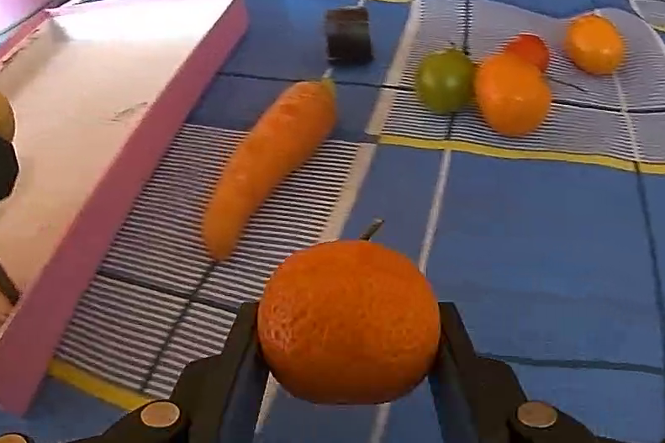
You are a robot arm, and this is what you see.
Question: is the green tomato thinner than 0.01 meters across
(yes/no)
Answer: No.

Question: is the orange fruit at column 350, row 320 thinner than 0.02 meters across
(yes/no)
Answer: No.

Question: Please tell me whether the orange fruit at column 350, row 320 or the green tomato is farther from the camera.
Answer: The green tomato.

